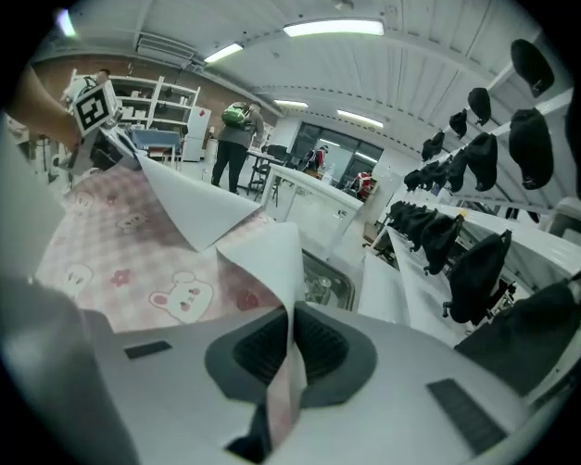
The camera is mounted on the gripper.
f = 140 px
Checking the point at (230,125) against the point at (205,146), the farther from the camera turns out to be the point at (205,146).
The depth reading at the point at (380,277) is 1.31 m.
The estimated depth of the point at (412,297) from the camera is 0.41 m.
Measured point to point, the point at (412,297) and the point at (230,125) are 2.36 m apart.
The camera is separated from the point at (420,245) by 0.57 m.
